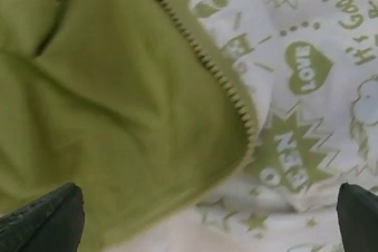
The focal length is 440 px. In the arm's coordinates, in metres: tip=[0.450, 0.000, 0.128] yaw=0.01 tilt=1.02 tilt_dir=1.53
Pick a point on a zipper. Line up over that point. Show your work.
Zipper: at (200, 48)
Where the gripper would land: (202, 195)
Gap right in the image ~ -0.002 m
Gap up in the image ~ 0.070 m
Image right, in the arm's axes = (cos(yaw), sin(yaw)) = (cos(0.01), sin(0.01)) = (1.000, 0.010)
Image up, in the arm's axes = (-sin(yaw), cos(yaw)) = (-0.010, 1.000)
Move = gap right * image right + gap up * image up = -0.002 * (1.000, 0.010) + 0.070 * (-0.010, 1.000) = (-0.003, 0.070) m
New position = tip + move = (0.450, 0.000) + (-0.003, 0.070) = (0.447, 0.070) m
Length of the move = sqrt((-0.003)**2 + 0.070**2) = 0.070 m
Already lined up (within 0.02 m)? 0.070 >= 0.02, so no
